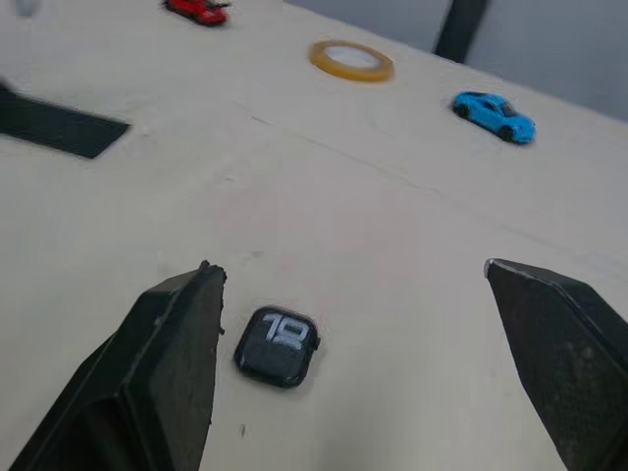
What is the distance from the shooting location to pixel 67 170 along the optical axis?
0.259m

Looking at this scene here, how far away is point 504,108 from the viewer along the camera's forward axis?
0.436 m

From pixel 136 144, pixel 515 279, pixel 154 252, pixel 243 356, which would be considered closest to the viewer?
pixel 515 279

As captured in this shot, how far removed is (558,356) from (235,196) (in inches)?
8.96

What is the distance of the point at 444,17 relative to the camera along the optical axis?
0.724m

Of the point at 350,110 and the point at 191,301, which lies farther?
the point at 350,110

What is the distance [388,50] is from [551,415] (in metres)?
0.602

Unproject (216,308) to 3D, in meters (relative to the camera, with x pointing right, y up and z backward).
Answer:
(-0.023, -0.017, -0.091)

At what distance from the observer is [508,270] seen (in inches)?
3.54

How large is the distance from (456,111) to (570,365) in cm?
43.1

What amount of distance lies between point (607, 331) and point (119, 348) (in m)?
0.080

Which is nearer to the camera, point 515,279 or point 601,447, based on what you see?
point 601,447

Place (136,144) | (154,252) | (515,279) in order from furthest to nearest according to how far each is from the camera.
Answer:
1. (136,144)
2. (154,252)
3. (515,279)

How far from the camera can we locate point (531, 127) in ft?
1.384

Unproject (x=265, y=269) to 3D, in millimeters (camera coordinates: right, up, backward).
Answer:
(-28, -20, -225)

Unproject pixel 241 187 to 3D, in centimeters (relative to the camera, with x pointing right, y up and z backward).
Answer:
(-5.2, 3.5, -27.8)

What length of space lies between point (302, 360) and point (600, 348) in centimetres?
13.2

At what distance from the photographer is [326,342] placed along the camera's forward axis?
0.197m

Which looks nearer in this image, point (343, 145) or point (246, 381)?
point (246, 381)

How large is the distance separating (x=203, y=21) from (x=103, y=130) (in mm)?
306

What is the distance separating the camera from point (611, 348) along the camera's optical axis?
6.0 cm

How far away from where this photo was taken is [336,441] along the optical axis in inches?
6.38

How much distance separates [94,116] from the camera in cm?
31.4
